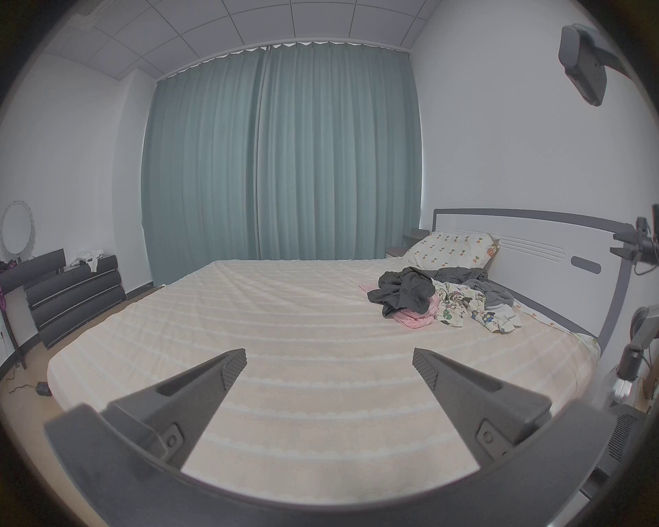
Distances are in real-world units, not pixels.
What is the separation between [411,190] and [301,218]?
1.173 meters

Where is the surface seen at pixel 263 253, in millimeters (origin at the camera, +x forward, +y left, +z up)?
(1727, 659, 100)

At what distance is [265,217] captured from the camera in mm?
1649

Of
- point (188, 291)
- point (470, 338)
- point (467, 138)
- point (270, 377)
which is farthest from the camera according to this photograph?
point (467, 138)

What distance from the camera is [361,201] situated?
1662 mm

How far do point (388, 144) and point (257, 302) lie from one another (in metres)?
1.834

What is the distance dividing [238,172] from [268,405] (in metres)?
1.870

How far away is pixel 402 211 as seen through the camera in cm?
174.8

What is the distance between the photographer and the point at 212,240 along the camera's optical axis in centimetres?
168.6

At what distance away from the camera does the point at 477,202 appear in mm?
932

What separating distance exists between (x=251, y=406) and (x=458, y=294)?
783mm

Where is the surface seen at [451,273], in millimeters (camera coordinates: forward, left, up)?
(836, -662, -54)

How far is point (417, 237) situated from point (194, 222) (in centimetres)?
230.3

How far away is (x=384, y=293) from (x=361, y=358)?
1.071 feet

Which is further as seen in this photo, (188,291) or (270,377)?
(188,291)

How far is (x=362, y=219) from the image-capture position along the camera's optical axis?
170.1cm

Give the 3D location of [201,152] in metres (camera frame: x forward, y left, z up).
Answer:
(1.443, 1.342, 1.170)

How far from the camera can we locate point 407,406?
27.3cm

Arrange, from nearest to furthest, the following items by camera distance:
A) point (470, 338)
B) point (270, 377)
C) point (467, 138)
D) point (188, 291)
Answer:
point (270, 377) → point (470, 338) → point (188, 291) → point (467, 138)

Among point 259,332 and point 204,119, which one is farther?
point 204,119

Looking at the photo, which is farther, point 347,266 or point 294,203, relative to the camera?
point 294,203

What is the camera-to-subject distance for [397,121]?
1.466 metres

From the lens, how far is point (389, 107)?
141.9 centimetres
